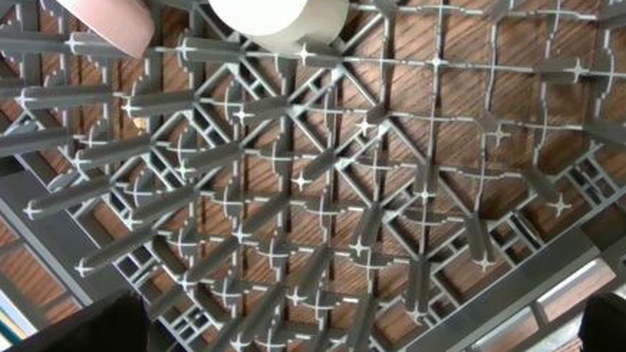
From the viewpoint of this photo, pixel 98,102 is 381 mm away.
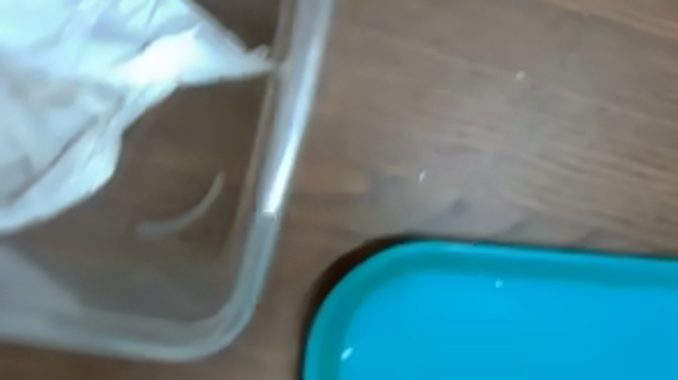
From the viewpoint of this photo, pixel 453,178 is 306 mm away.
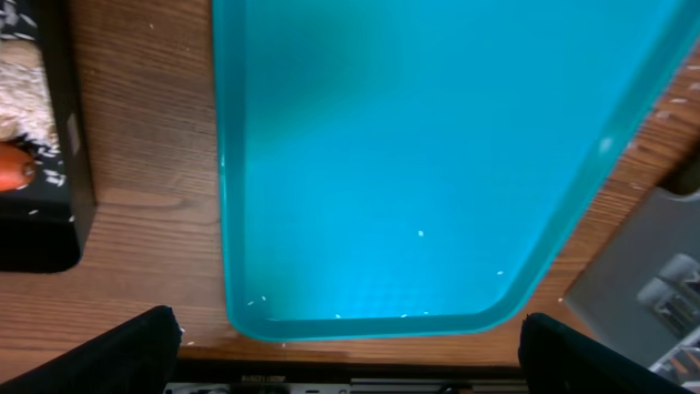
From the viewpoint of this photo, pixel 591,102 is 271 mm away.
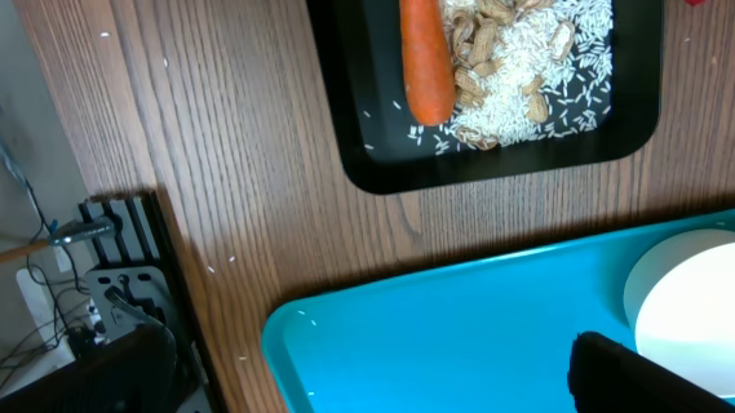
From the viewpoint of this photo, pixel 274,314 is 347 mm away.
